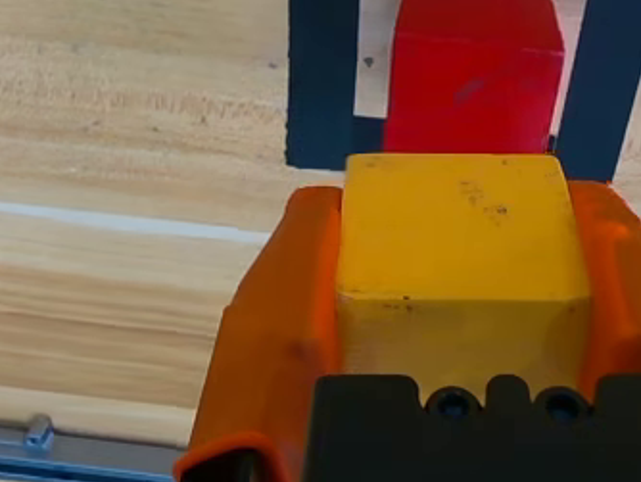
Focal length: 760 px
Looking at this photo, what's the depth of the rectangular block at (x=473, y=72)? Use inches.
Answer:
~6.6in
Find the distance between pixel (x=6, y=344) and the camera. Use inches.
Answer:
~12.3in
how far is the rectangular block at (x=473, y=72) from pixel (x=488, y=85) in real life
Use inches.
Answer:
~0.2in
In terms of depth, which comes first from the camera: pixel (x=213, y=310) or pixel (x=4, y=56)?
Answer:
pixel (x=4, y=56)
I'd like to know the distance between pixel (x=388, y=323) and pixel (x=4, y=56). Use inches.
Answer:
~6.6in
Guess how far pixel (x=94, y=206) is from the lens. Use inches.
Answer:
~10.4in
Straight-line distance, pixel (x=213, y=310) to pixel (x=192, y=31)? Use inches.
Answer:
~4.2in
